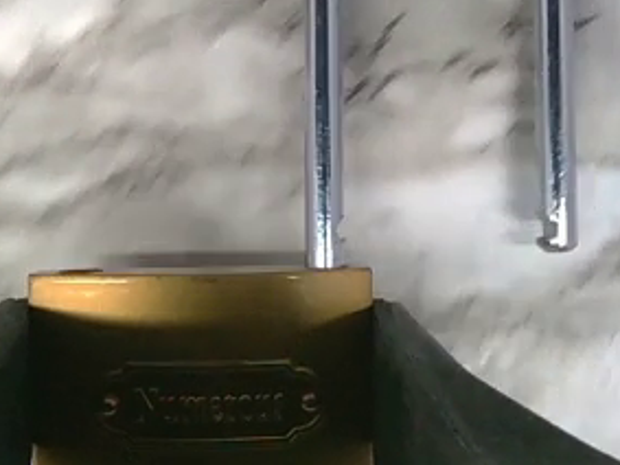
Is distance camera to point 388,196 smaller than 3 inches? no
Estimate the true distance between point 388,196 and point 535,301. The Euclidean distance from point 388,196 to point 535,301 measures 1.3 inches.
What depth would a depth sensor at the camera report for point 535,301? From the lens, point 535,301 is about 6.5 inches away.
distance from camera to point 406,86? Seen from the camera, point 406,86 lies at a depth of 6.3 inches.
Who's closer to the camera, point 548,369 or point 419,404? In the depth comparison of point 548,369 and point 419,404, the closer one is point 419,404.
Report the depth value at point 224,310. Along the camera's viewing axis, point 224,310 is 5.3 inches out.
